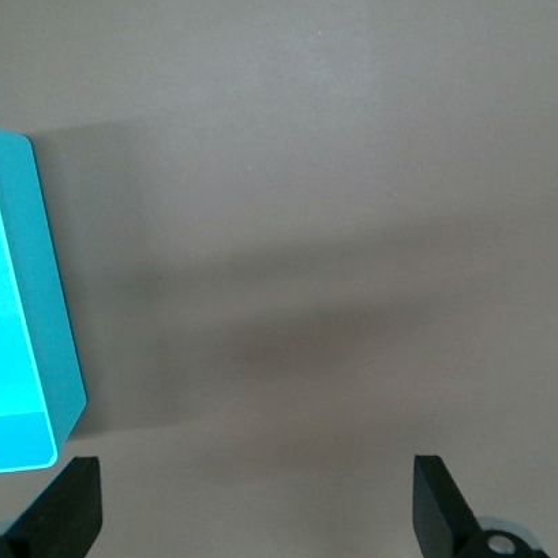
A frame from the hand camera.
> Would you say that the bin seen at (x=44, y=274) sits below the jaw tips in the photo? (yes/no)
No.
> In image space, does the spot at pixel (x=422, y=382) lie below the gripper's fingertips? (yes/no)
No.
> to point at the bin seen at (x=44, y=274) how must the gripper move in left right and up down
Slide 23.4 centimeters to the left and 2.1 centimeters up.
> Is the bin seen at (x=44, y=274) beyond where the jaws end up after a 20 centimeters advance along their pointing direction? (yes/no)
yes
